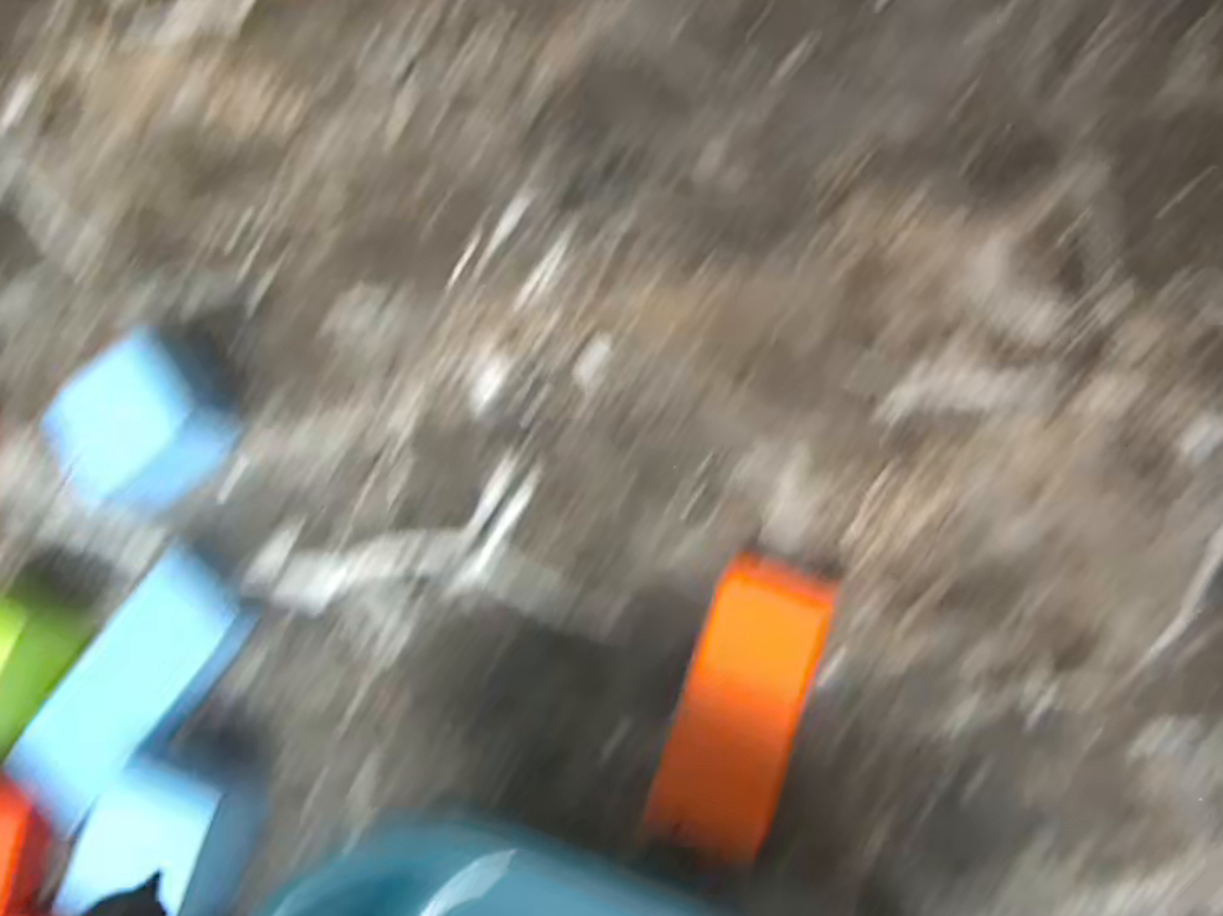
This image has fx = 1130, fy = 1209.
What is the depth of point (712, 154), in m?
0.333
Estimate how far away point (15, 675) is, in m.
0.297
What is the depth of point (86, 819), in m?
0.304
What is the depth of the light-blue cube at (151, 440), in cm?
29.5
